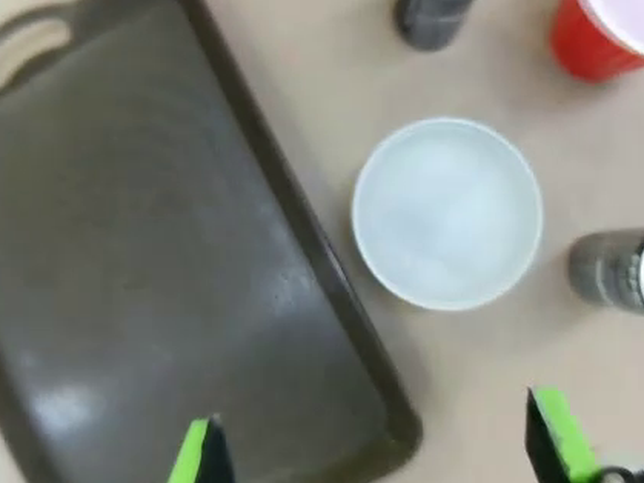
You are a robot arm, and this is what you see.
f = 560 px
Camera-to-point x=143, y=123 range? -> about 0.358 metres
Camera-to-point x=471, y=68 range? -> about 0.370 metres
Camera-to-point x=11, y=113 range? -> about 0.347 metres
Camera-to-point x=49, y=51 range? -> about 0.351 metres
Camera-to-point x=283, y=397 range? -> about 0.365 metres
